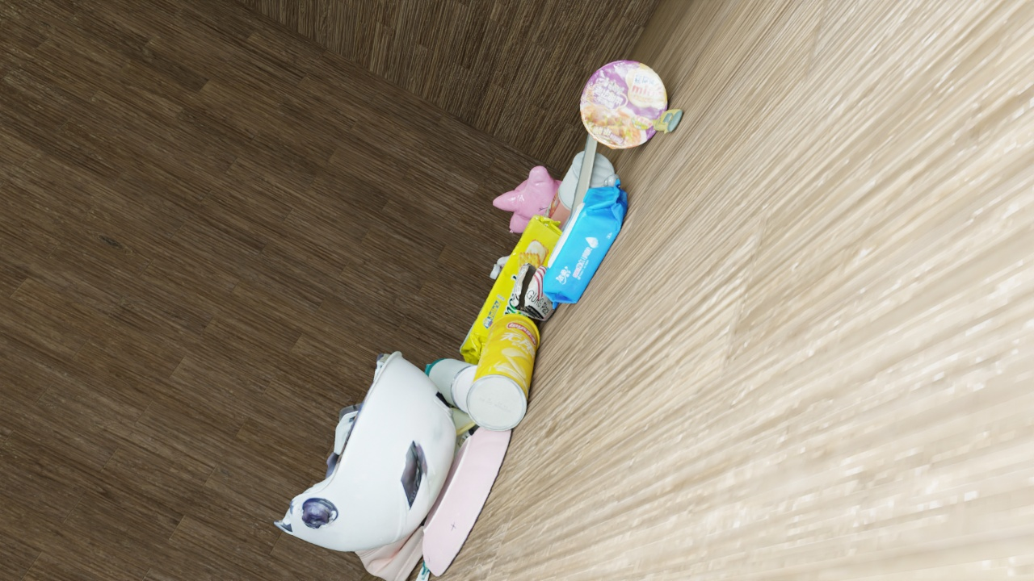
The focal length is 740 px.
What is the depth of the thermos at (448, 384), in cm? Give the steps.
Opposite edges: (458, 360), (449, 404)
Actual size across the view ≈ 6.7 cm
Size in the image = √((458 − 449)² + (404 − 360)²) = 45 px
Depth = focal length × actual size ÷ size in the image = 740 × 6.7 ÷ 45 = 110.2 cm
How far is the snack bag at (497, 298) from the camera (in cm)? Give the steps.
Opposite edges: (550, 219), (460, 354)
Actual size across the view ≈ 24.6 cm
Size in the image = √((550 − 460)² + (354 − 219)²) = 162 px
Depth = focal length × actual size ÷ size in the image = 740 × 24.6 ÷ 162 = 112.4 cm
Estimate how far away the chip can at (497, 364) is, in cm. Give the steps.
Opposite edges: (514, 313), (492, 430)
Actual size across the view ≈ 14.8 cm
Size in the image = √((514 − 492)² + (430 − 313)²) = 119 px
Depth = focal length × actual size ÷ size in the image = 740 × 14.8 ÷ 119 = 92.0 cm
